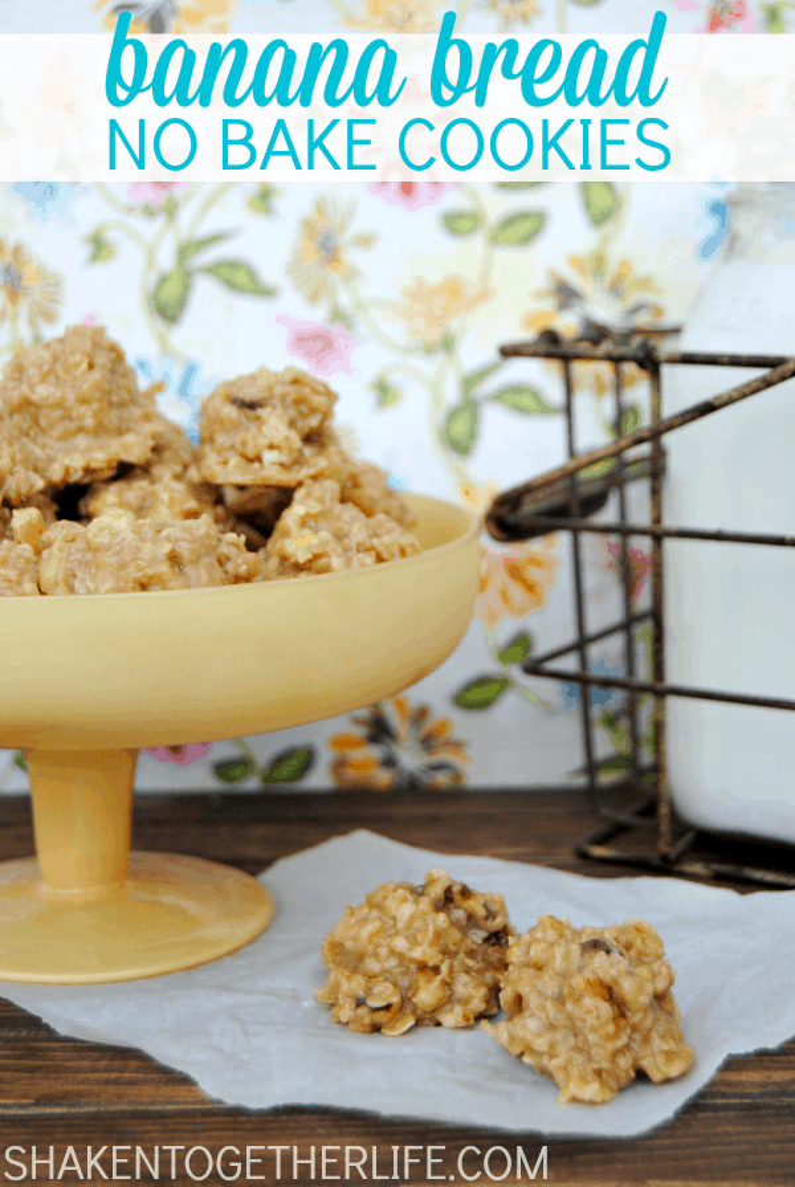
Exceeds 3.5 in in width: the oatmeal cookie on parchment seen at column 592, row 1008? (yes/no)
no
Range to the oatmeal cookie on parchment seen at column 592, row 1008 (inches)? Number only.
18.1
